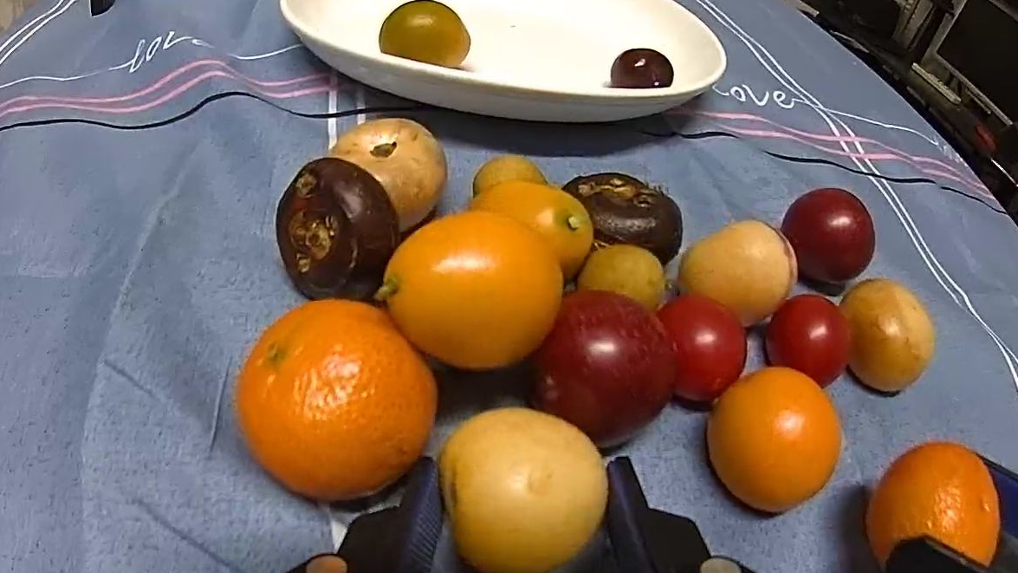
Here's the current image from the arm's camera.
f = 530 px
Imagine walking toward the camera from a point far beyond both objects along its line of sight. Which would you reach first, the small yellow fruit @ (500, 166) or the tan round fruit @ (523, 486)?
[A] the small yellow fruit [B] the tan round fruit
A

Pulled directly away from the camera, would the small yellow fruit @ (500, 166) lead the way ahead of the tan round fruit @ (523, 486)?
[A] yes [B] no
A

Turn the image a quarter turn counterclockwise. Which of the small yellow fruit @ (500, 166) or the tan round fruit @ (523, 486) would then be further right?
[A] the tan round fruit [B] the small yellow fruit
A

